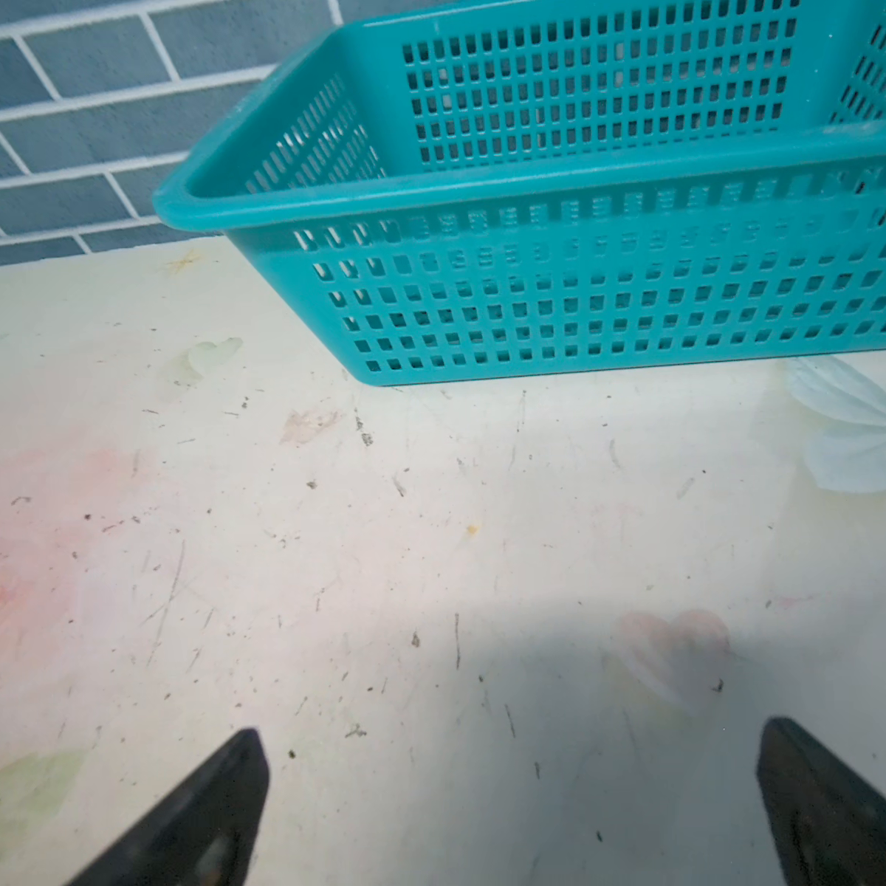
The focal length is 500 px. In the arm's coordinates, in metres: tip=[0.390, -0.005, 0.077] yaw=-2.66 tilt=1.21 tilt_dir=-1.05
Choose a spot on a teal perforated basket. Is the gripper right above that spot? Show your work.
Teal perforated basket: at (629, 307)
Going straight down, the gripper lands at: (530, 810)
Offset right in the picture ≈ 0.051 m
Offset up in the picture ≈ 0.156 m
Picture right, in the arm's axes = (cos(yaw), sin(yaw)) = (cos(-2.66), sin(-2.66)) = (-0.886, -0.463)
Picture up, in the arm's axes = (-sin(yaw), cos(yaw)) = (0.463, -0.886)
Move = offset right × picture right + offset up × picture up = 0.051 × (-0.886, -0.463) + 0.156 × (0.463, -0.886) = (0.027, -0.162) m
Target = tip + move = (0.390, -0.005) + (0.027, -0.162) = (0.417, -0.167) m
Distance to move = √(0.027² + (-0.162)²) = 0.164 m
Lined up (within 0.02 m)? 0.164 ≥ 0.02, so no
